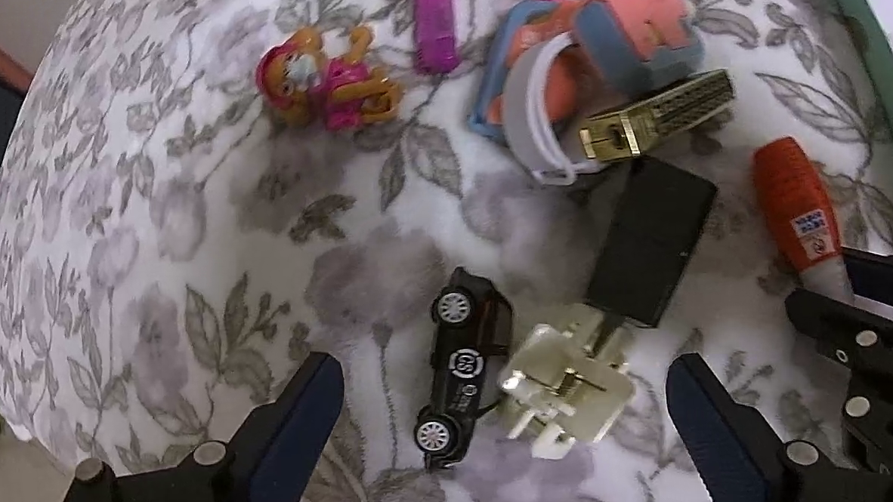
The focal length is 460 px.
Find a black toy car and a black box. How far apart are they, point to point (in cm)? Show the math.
Black toy car: at (461, 365), depth ≈ 14.5 cm
Black box: at (658, 244), depth ≈ 13.7 cm
Difference across the image ≈ 7.2 cm
Depth difference = 14.5 - 13.7 = 0.8 cm
Straight-line distance = sqrt(difference across the image^2 + depth difference^2) = sqrt(7.2^2 + 0.8^2) = 7.2 cm
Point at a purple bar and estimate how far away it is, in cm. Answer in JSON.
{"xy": [435, 26], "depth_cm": 21.0}
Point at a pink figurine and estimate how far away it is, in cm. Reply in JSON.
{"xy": [325, 82], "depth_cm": 19.0}
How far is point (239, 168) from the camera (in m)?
0.219
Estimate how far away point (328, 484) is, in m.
0.167
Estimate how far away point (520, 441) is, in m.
0.161
